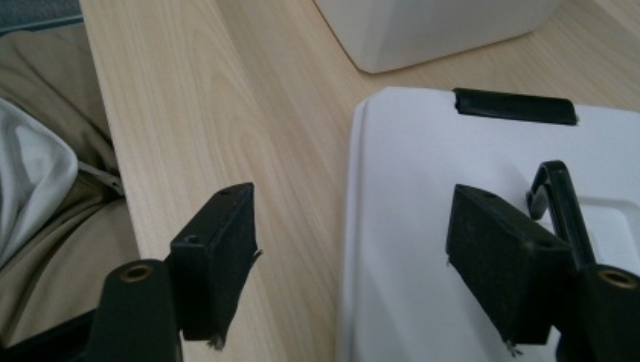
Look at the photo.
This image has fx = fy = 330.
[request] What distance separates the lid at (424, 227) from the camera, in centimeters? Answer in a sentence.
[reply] From where the picture was taken, the lid at (424, 227) is about 15.2 cm away.
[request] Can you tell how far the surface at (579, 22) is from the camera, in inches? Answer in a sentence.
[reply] The surface at (579, 22) lies at roughly 10.4 in from the camera.
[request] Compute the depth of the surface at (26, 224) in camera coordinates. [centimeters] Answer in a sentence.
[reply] From the viewpoint of this photo, the surface at (26, 224) is 23.9 cm away.
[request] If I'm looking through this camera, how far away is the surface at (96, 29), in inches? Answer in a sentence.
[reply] Relative to the camera, the surface at (96, 29) sits at a depth of 8.8 in.
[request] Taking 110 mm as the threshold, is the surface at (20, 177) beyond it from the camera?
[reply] Yep.
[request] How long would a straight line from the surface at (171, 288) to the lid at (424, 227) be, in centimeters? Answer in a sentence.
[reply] From the surface at (171, 288) to the lid at (424, 227) it is 11.8 cm.
